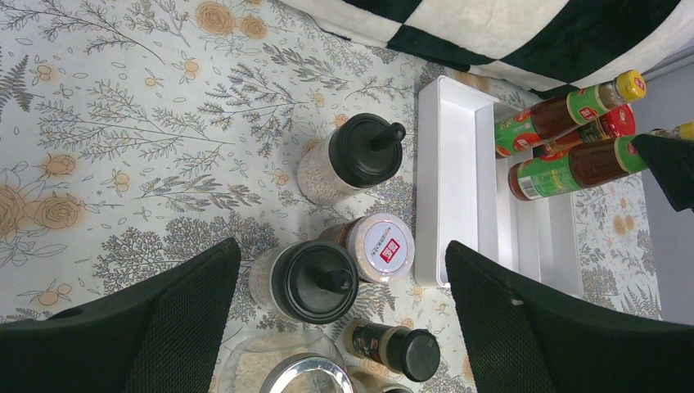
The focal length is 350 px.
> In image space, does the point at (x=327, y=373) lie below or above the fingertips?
The point at (x=327, y=373) appears below the fingertips in the picture.
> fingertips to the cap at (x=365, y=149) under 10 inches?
Yes.
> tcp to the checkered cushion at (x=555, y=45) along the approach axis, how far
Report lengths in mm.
347 millimeters ahead.
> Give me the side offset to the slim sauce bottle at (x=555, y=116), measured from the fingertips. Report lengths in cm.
Approximately 25.4 centimeters right.
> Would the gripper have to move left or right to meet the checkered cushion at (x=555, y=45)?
Hmm, right.
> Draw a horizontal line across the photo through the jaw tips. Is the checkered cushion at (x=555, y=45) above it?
Yes.
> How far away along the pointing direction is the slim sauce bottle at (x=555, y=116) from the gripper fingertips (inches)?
10.6 inches in the pointing direction.
